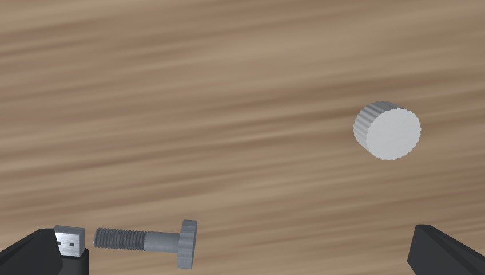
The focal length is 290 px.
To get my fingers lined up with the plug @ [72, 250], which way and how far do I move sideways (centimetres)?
Left: 7.1 cm
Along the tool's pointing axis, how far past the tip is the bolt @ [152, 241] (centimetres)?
2.7 cm
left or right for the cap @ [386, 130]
Right
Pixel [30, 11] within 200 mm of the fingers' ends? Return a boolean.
True
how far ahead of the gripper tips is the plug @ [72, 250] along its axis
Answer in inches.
1.3 in
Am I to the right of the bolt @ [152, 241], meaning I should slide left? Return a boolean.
True
